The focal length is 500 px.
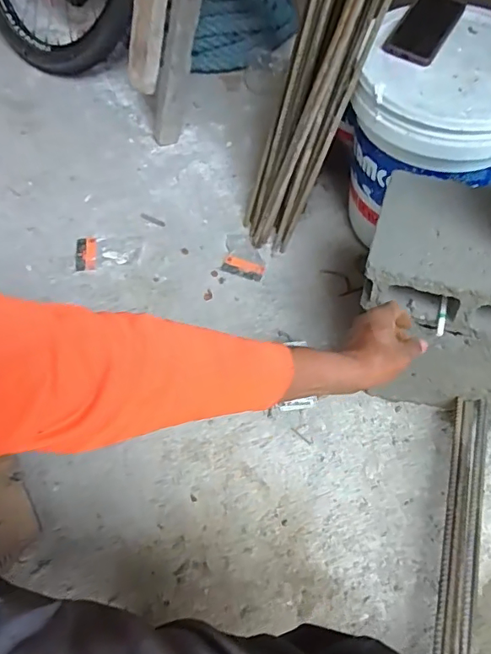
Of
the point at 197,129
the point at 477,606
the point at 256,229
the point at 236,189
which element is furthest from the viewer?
the point at 197,129

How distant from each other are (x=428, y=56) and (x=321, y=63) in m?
0.177

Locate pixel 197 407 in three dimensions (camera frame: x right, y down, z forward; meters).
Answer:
(-0.038, 0.070, 0.426)

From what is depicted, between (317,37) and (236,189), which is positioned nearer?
(317,37)

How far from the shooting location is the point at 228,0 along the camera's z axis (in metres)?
1.380

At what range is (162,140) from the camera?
4.023ft

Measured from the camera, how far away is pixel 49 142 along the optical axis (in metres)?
1.273

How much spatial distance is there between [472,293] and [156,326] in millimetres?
402

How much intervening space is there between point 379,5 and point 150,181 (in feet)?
2.041

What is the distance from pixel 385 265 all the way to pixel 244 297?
0.391 meters

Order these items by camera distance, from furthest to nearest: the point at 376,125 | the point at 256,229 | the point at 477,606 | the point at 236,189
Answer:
the point at 236,189 → the point at 256,229 → the point at 376,125 → the point at 477,606

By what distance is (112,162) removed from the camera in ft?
3.962

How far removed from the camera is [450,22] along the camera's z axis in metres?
0.822

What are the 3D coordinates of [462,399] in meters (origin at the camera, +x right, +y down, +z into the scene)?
(0.349, 0.117, 0.756)

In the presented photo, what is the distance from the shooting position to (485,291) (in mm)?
583

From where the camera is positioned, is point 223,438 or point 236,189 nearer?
point 223,438

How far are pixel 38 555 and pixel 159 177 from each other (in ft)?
2.650

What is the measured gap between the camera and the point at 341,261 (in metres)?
0.995

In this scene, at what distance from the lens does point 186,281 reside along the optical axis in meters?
0.997

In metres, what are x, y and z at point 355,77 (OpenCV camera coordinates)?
(0.170, -0.374, 0.769)

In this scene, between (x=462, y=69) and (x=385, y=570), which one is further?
(x=462, y=69)

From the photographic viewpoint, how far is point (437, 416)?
2.638ft

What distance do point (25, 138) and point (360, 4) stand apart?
2.887 feet
